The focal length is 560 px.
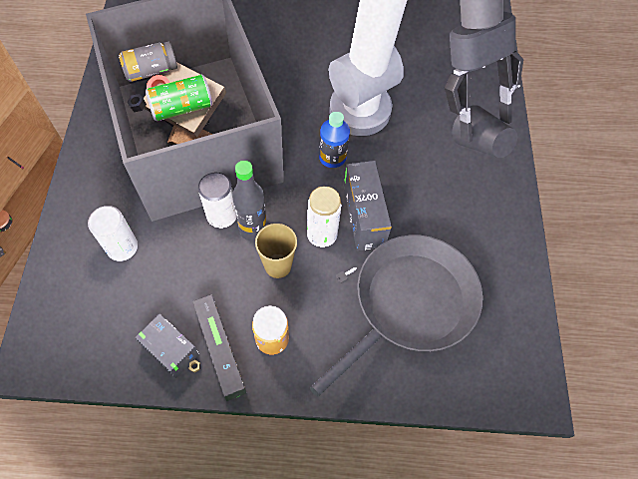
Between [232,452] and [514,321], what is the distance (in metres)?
1.108

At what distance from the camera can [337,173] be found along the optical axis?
4.157ft

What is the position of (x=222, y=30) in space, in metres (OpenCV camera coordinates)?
(-0.228, -0.494, 1.326)

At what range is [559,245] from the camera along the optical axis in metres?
2.212

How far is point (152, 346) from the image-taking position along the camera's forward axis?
102.1cm

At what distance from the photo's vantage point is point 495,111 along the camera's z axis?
53.47 inches

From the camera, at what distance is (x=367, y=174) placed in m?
1.156

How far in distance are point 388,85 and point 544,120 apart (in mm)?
1523

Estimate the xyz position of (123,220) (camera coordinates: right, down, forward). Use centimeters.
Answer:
(-37.7, -3.8, 106.9)

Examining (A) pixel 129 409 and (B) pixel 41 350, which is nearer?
(B) pixel 41 350

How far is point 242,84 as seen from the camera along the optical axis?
1.348 metres

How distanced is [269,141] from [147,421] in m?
1.206

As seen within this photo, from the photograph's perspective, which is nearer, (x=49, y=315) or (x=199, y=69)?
(x=49, y=315)

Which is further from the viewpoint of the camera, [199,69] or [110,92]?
[199,69]

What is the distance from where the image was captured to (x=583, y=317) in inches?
82.07

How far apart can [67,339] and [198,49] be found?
0.735 metres

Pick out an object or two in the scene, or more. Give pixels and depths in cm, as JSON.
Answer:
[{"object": "bottle", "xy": [334, 141], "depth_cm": 118.6}, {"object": "can", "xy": [113, 233], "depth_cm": 105.1}, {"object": "box", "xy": [366, 205], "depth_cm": 112.4}, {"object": "jar", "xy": [148, 61], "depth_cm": 113.6}]

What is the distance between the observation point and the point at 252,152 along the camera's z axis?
1.114 m
